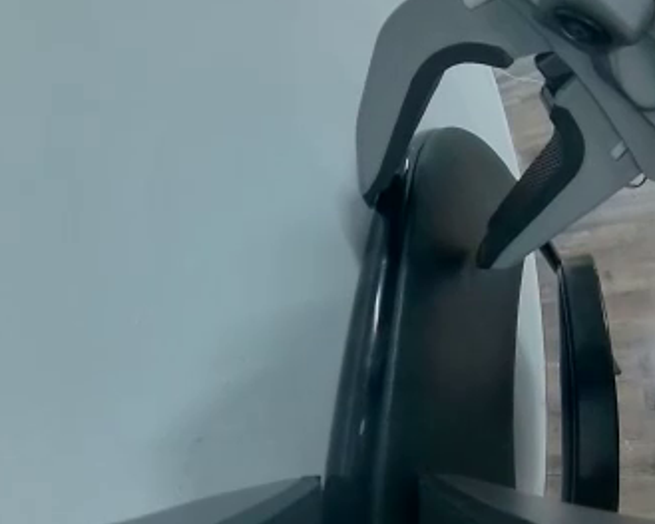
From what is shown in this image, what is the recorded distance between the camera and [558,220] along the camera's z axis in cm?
12.0

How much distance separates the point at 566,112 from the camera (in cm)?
9.7

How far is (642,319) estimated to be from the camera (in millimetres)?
602

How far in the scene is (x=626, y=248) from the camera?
738mm

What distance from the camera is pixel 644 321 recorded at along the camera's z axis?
0.594 meters

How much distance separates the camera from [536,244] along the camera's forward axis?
133 mm

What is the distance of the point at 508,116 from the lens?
1.507 m

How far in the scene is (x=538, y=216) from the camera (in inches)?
4.88
